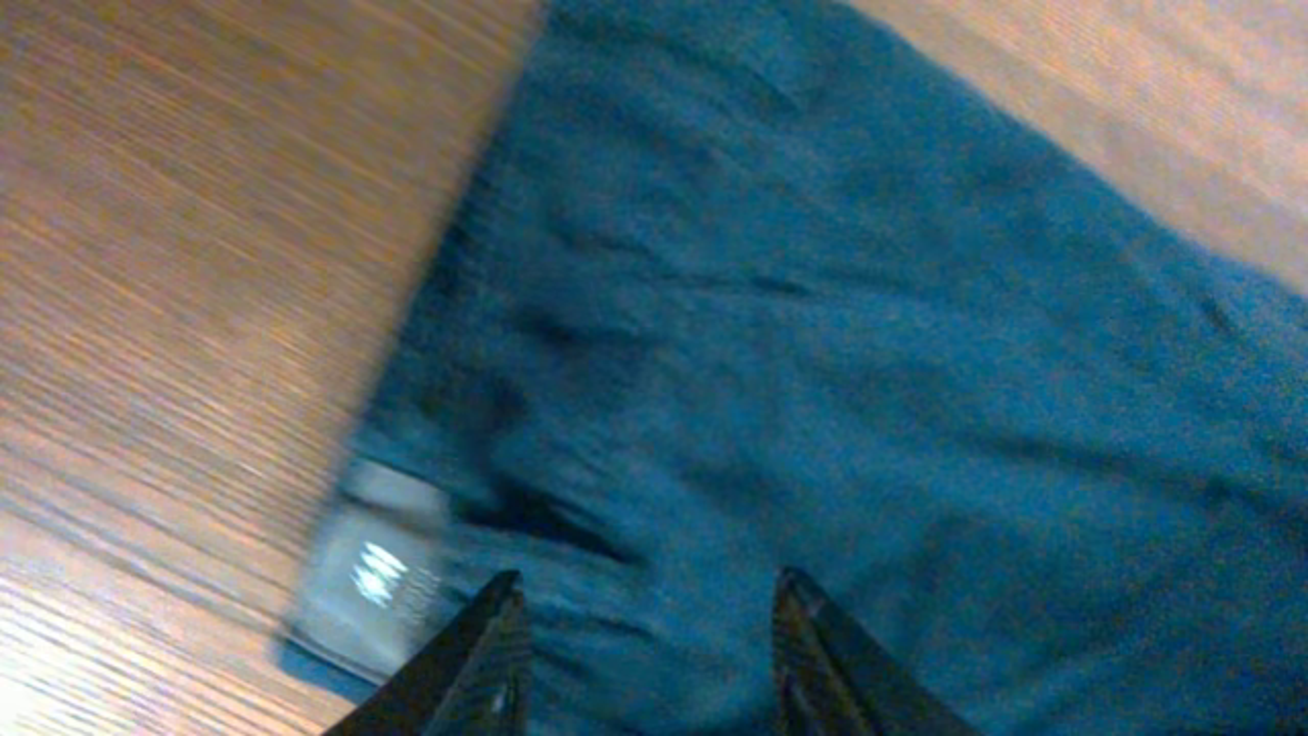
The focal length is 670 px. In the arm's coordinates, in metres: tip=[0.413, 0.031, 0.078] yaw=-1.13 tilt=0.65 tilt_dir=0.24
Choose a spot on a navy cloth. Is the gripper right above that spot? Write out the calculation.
Navy cloth: pixel (810, 338)
Going straight down, the gripper lands at: (603, 550)
Offset right in the image: about 0.063 m
Offset up in the image: about 0.062 m
Image right, in the arm's axes = (cos(yaw), sin(yaw)) = (cos(-1.13), sin(-1.13)) = (0.427, -0.904)
Image up, in the arm's axes = (-sin(yaw), cos(yaw)) = (0.904, 0.427)
Move = offset right * image right + offset up * image up = 0.063 * (0.427, -0.904) + 0.062 * (0.904, 0.427) = (0.083, -0.030) m
Target = tip + move = (0.413, 0.031) + (0.083, -0.030) = (0.496, 0.001) m
Distance to move = sqrt(0.083^2 + (-0.030)^2) = 0.088 m
Lined up (within 0.02 m)? 0.088 >= 0.02, so no
